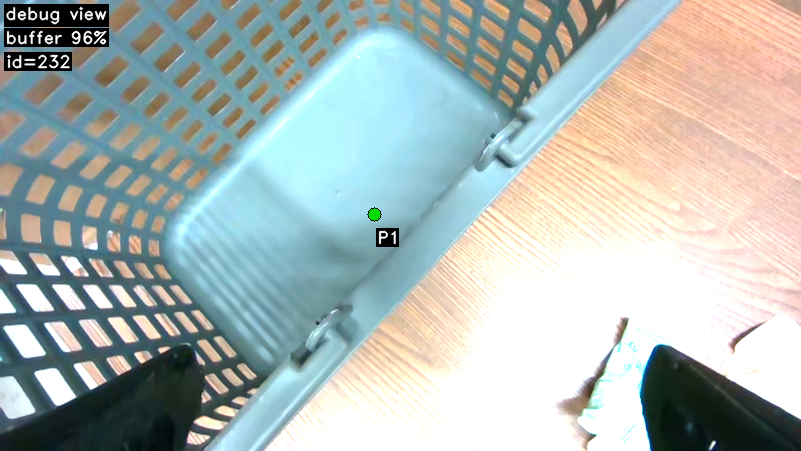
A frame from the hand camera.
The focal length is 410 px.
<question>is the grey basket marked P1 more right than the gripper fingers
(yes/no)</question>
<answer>no</answer>
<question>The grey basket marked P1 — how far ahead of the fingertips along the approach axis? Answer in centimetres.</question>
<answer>approximately 31.6 cm</answer>
